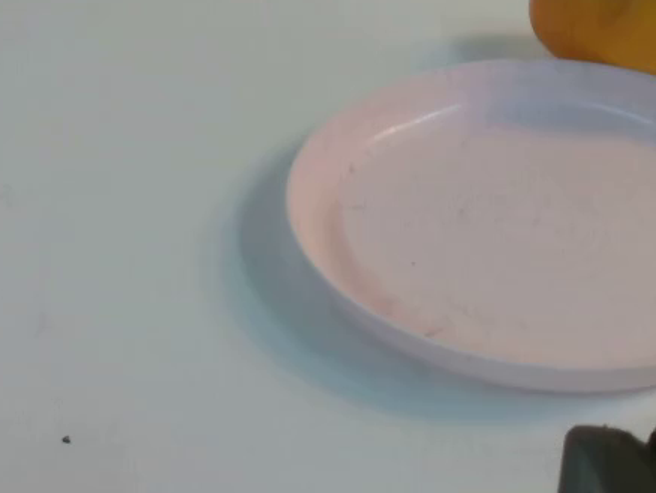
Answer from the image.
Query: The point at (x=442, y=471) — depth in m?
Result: 0.263
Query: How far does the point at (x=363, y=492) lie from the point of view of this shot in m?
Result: 0.258
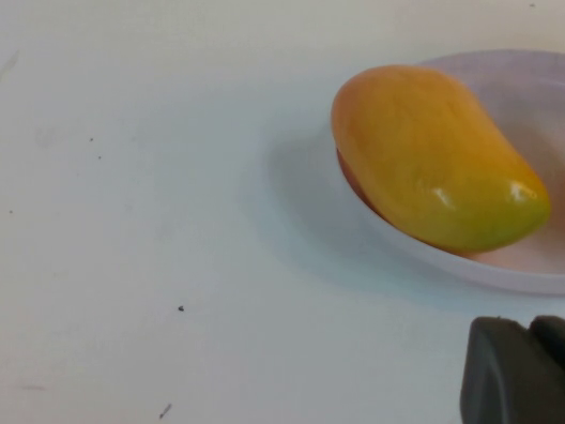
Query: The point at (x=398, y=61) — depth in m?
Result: 0.441
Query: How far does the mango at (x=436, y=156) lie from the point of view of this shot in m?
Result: 0.268
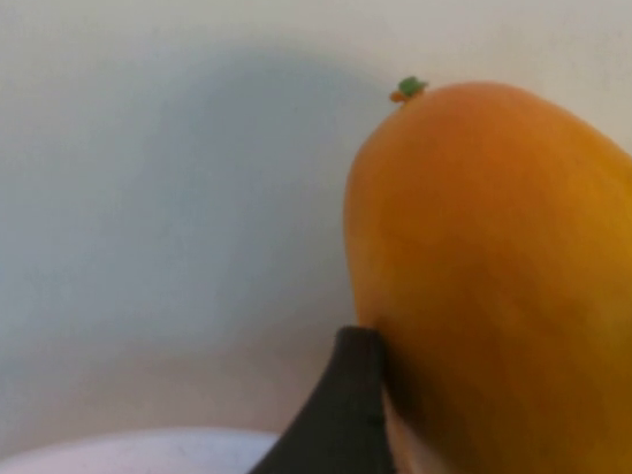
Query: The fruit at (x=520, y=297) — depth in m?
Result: 0.088
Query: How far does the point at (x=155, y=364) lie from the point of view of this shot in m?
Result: 0.157
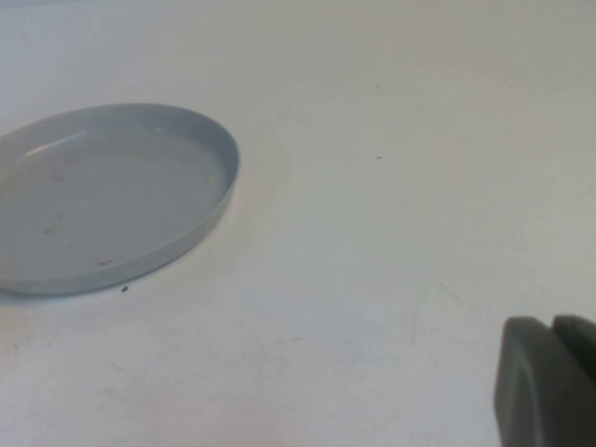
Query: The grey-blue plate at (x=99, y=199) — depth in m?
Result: 0.414
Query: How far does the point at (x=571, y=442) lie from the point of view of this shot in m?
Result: 0.074
